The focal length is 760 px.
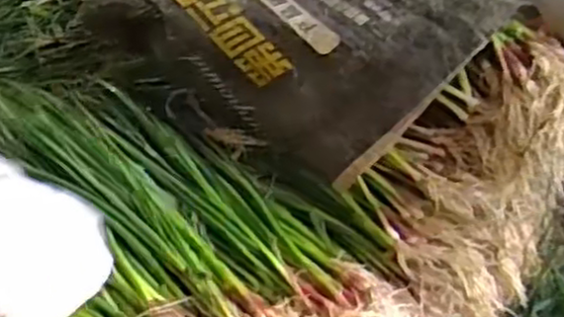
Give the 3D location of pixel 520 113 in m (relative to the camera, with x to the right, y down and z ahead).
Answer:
(0.276, -0.054, 0.906)

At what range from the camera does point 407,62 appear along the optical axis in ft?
3.146

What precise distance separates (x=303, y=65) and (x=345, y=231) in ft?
0.725

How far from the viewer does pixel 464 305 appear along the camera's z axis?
3.023 feet

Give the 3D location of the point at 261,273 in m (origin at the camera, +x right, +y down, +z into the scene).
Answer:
(-0.024, 0.129, 0.866)

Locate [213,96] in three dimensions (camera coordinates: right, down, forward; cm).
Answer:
(-9.7, -8.8, 105.1)

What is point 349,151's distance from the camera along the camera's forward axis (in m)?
0.955

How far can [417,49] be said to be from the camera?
0.960 metres

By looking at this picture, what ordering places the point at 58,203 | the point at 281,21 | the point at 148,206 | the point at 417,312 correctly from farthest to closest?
the point at 281,21, the point at 417,312, the point at 148,206, the point at 58,203

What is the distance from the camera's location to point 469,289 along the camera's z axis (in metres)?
0.919

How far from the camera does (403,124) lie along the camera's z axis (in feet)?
3.116

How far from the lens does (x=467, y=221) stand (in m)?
0.924

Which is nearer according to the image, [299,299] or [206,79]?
[299,299]

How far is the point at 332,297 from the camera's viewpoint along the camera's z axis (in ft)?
2.808

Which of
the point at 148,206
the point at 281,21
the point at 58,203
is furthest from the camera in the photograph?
the point at 281,21

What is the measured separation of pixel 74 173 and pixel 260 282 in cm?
24.3

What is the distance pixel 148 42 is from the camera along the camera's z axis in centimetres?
109.7

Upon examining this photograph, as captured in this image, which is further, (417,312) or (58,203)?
(417,312)

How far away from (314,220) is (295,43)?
0.235 meters

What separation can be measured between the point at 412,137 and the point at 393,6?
0.594 feet

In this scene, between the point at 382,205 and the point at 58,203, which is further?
the point at 382,205

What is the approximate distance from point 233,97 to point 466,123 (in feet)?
1.000

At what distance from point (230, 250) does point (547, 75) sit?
42.4cm
